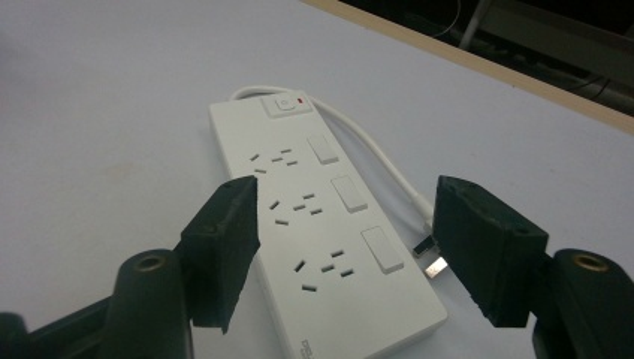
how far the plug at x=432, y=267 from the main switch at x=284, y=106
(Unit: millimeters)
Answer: 165
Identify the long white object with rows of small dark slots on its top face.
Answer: It is a power strip with several outlets.
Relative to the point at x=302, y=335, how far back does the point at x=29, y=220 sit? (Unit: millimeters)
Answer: 50
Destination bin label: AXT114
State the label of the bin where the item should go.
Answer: AXT114
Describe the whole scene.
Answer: A white power strip with its cord lies on a pale, mostly empty tabletop. Two dark gripper jaws reach in from the left and right sides. The table's tan edge runs across the upper right, with a dark area beyond it.
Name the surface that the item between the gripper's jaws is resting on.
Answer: A pale tabletop
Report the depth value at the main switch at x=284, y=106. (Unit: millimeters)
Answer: 268
